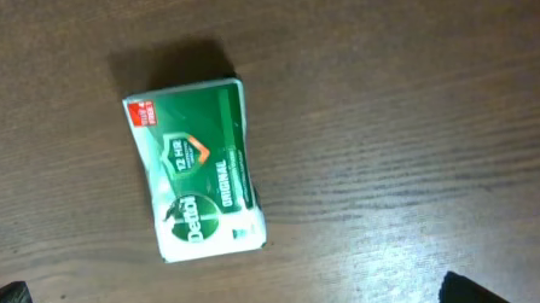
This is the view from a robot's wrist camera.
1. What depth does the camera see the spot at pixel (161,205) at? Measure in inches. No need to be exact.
7 in
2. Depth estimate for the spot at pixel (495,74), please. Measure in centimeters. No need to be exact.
21 cm
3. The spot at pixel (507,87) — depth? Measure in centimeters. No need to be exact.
21 cm
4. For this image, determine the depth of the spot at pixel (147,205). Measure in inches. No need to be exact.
9 in
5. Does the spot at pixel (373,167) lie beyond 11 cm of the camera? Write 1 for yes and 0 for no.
1
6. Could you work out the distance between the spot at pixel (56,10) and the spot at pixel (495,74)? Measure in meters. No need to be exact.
0.22 m
